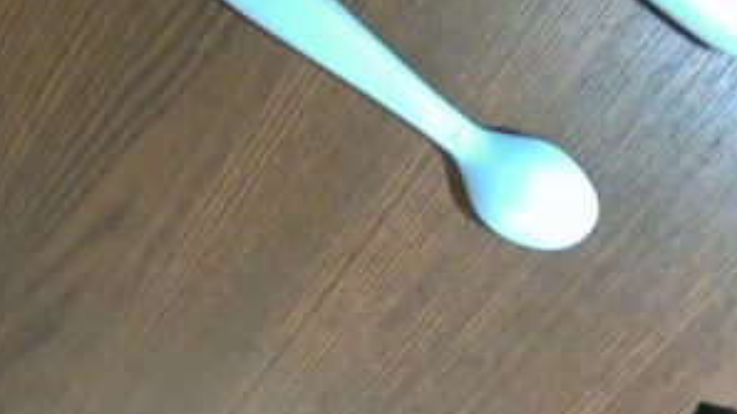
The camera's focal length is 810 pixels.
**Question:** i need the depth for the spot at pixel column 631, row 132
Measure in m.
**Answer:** 0.275 m

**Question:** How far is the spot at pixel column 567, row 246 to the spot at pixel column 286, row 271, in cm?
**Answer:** 9.6 cm

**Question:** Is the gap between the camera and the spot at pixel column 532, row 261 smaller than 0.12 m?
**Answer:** no

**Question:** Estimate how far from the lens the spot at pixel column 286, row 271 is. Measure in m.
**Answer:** 0.280 m

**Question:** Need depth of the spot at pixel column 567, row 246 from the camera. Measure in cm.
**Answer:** 28.9 cm

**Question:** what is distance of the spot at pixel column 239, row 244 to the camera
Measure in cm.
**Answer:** 27.4 cm

